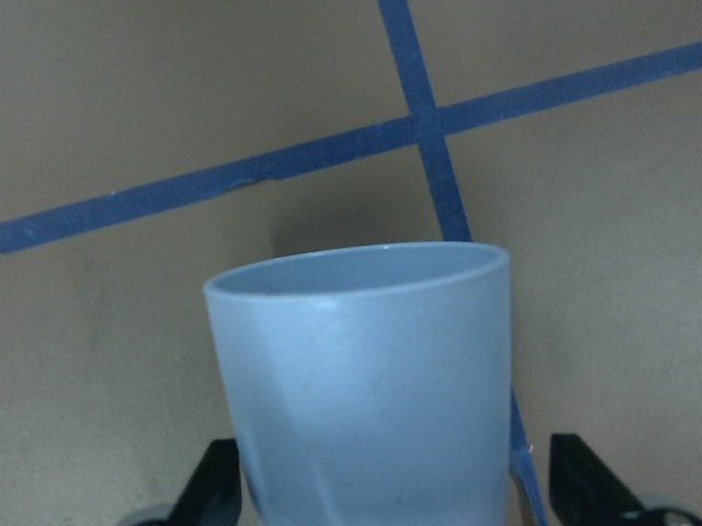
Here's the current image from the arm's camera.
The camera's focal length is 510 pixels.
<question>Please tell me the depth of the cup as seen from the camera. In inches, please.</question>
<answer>4.4</answer>
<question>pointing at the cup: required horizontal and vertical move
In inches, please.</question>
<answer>0.4 left / 1.7 up</answer>
